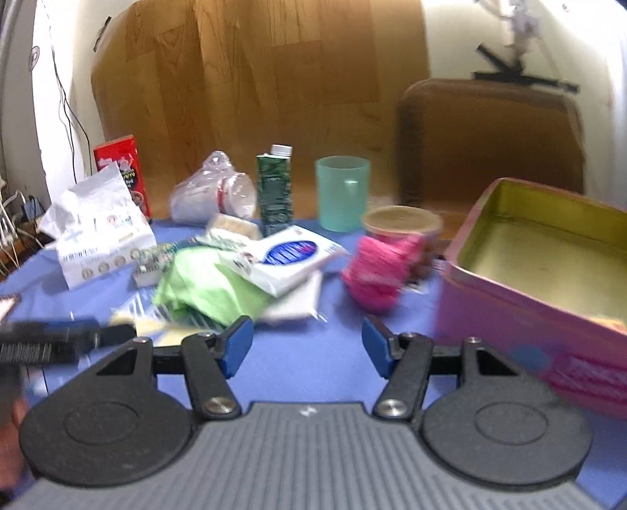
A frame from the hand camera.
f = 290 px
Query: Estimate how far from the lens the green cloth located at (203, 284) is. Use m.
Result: about 0.247 metres
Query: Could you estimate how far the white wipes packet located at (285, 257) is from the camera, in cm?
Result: about 27.1 centimetres
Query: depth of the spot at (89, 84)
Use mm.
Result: about 528 millimetres
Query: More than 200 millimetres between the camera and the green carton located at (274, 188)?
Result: yes
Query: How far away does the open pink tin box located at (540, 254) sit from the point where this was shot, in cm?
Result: about 27.6 centimetres
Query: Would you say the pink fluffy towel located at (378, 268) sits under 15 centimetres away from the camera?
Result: no
